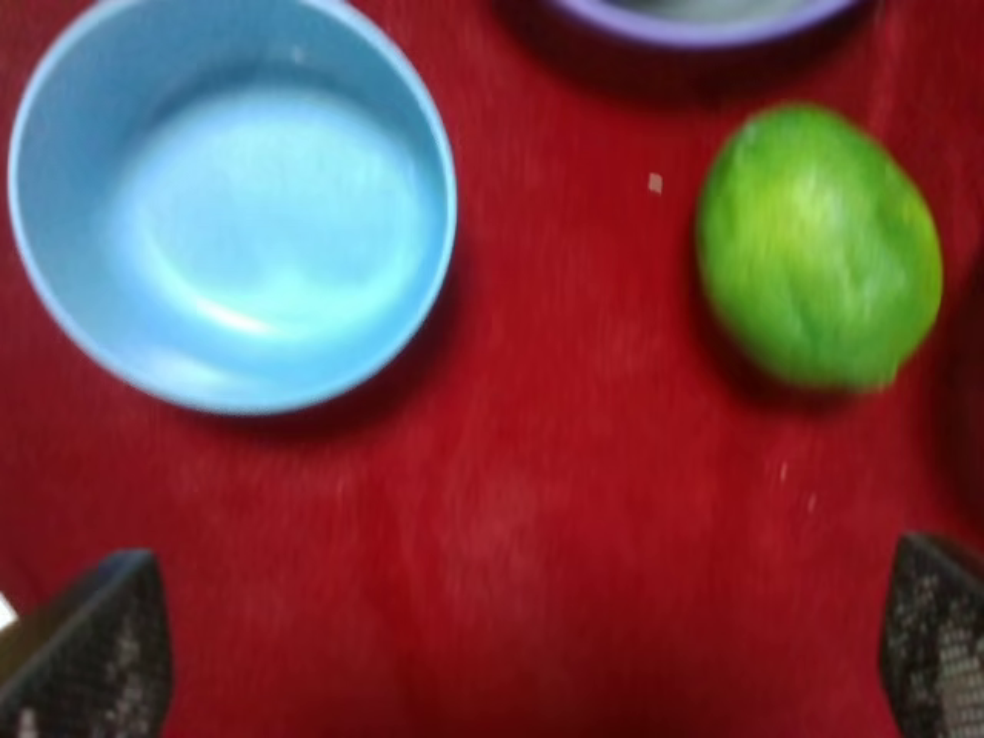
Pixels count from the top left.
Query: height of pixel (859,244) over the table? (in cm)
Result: 6.0 cm.
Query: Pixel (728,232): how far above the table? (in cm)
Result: 4.6 cm.
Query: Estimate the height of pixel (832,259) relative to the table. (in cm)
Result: 6.0 cm.
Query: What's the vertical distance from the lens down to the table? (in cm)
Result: 30.4 cm.
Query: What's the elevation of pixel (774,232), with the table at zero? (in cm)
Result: 5.4 cm.
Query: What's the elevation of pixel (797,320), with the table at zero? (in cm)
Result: 5.6 cm.
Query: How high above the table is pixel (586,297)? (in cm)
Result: 0.0 cm.
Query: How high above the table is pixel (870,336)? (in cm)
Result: 6.0 cm.
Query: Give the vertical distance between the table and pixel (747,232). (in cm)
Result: 5.0 cm.
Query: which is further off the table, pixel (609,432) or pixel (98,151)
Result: Pixel (98,151).
